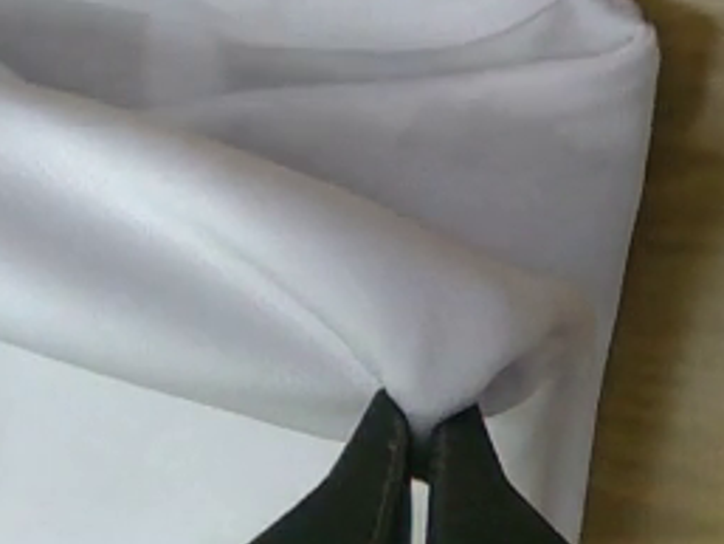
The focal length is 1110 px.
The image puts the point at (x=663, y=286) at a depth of 20.0 cm.
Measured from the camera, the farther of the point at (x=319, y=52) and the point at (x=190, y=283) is the point at (x=319, y=52).
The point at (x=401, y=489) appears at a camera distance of 11.0 cm.
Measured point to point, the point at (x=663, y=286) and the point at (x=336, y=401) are 7.7 cm apart.
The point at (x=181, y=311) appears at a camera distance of 15.8 cm.
